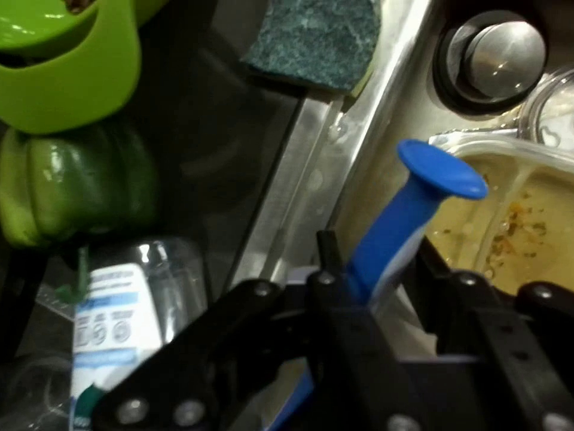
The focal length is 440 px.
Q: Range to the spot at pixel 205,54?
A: around 270 millimetres
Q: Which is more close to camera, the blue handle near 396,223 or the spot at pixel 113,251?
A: the blue handle near 396,223
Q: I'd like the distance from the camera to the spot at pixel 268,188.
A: around 264 millimetres
